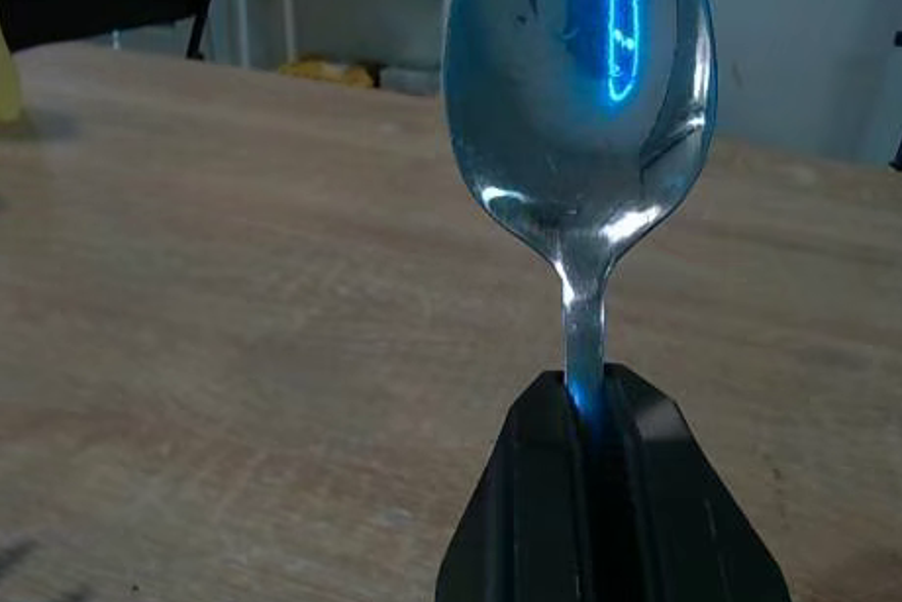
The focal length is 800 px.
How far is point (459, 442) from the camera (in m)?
0.300
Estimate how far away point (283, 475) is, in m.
0.280
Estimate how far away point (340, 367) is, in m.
0.336
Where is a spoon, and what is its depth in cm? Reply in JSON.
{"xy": [579, 65], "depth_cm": 11.2}
